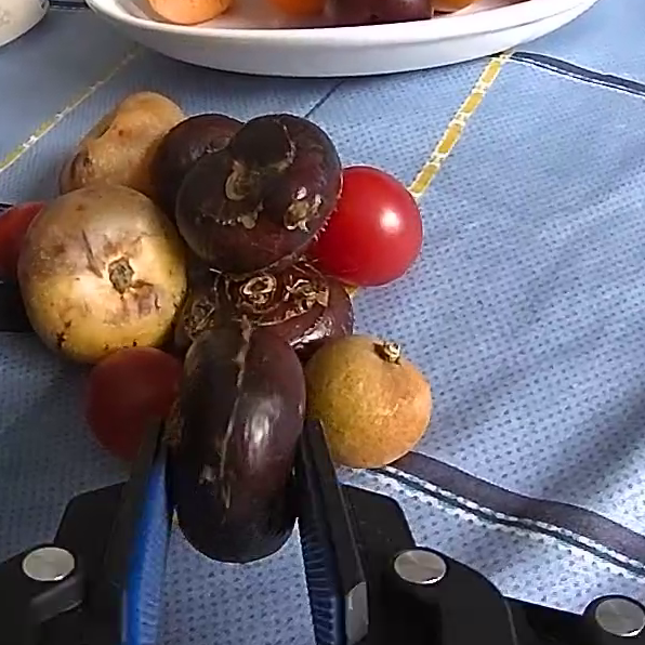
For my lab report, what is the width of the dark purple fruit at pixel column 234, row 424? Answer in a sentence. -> The span of the dark purple fruit at pixel column 234, row 424 from edge to edge is 22 millimeters.
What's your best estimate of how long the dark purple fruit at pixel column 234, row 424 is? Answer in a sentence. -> A ruler laid along the dark purple fruit at pixel column 234, row 424 would read about 41 millimeters.
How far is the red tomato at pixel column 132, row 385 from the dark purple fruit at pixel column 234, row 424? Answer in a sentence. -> A string stretched from the red tomato at pixel column 132, row 385 to the dark purple fruit at pixel column 234, row 424 would measure 50 millimeters.
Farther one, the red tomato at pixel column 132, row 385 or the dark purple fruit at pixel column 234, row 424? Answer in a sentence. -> Seen from the camera, of the red tomato at pixel column 132, row 385 and the dark purple fruit at pixel column 234, row 424 the further one is the red tomato.
